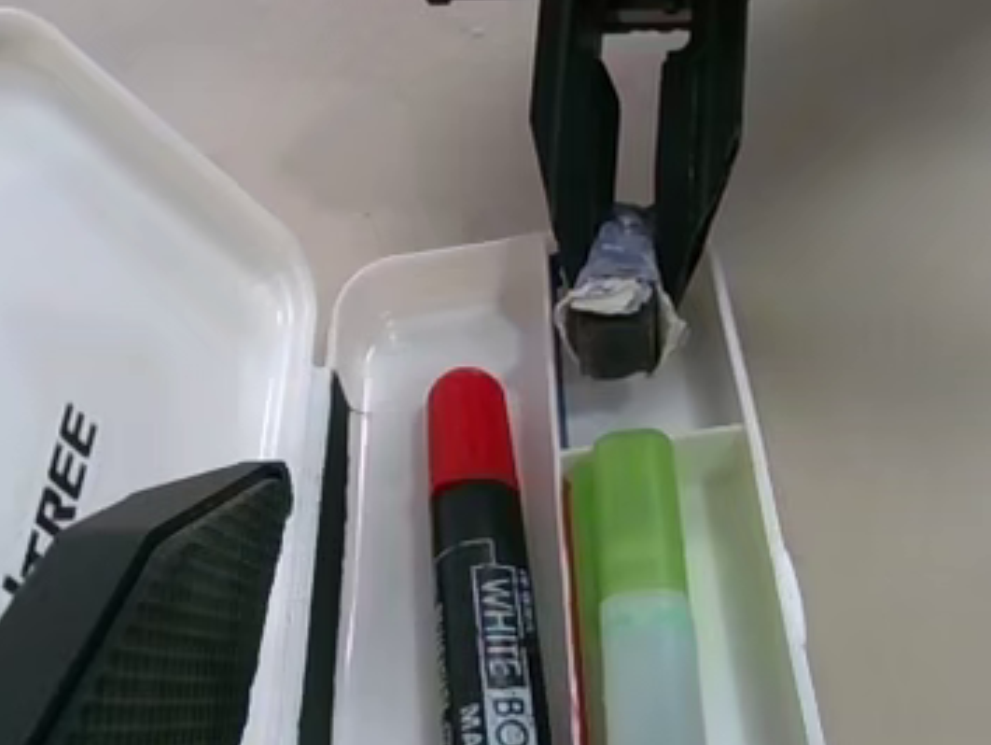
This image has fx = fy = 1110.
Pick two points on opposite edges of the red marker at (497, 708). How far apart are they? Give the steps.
Actual size: about 1.6 cm
Opposite edges: (444, 712), (545, 706)
Size in pixels = sqrt((545 - 444)^2 + (712 - 706)^2) = 101 px
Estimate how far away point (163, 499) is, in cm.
8.6
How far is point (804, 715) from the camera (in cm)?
17.3
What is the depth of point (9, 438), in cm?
16.3
